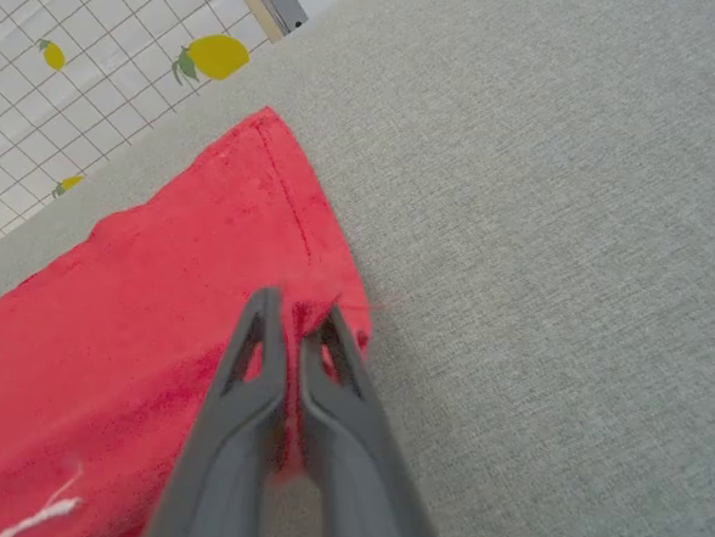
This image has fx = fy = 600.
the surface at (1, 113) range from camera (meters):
0.878
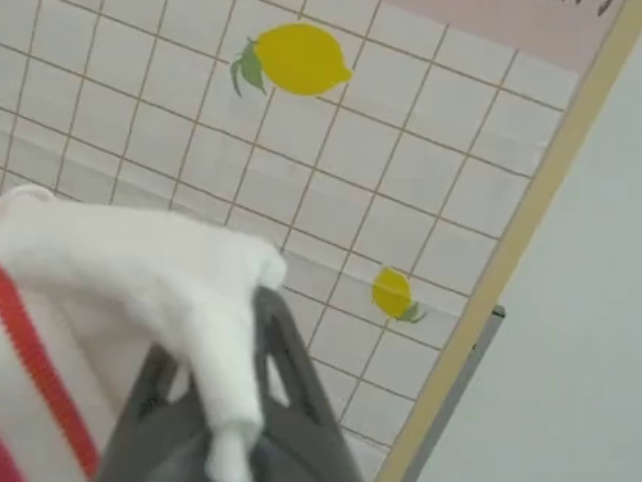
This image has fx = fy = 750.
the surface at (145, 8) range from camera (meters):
0.552
